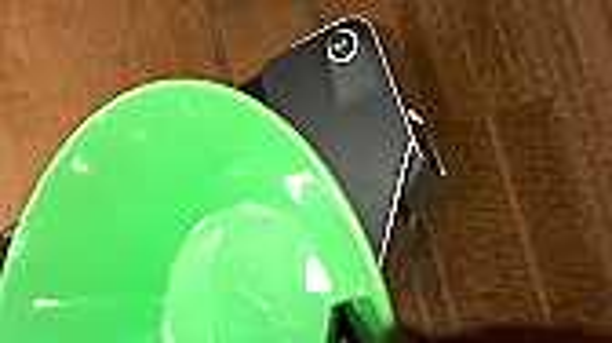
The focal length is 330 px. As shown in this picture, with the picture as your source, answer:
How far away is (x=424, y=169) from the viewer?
1.656 feet

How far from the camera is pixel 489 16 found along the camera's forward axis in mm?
673

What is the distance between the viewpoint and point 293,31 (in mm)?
879

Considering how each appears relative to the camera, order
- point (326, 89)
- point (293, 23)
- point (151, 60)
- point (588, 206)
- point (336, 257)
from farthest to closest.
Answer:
point (151, 60) > point (293, 23) > point (588, 206) > point (326, 89) > point (336, 257)

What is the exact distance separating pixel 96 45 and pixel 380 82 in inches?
48.32

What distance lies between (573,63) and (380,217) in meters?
0.495

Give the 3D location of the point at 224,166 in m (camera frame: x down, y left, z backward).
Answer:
(-0.003, 0.045, -0.181)

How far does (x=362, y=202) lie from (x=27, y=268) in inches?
16.03

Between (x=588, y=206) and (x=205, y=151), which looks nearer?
(x=205, y=151)

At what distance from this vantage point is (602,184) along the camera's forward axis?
0.606 meters

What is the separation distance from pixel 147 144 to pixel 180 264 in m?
0.074

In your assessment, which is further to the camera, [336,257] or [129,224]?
[129,224]

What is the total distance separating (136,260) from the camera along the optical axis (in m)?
0.190

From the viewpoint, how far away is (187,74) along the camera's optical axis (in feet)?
3.474

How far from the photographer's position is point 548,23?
2.074 ft

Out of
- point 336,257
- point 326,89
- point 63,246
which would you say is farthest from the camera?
point 326,89

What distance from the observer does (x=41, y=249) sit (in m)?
0.172

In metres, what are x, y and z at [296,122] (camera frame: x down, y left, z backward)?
(-0.086, 0.015, -0.578)

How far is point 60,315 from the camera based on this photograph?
0.569 feet

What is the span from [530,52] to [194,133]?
723mm

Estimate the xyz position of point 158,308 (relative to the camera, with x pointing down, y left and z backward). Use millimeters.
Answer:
(81, 86, -194)

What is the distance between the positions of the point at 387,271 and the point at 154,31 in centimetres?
108.4
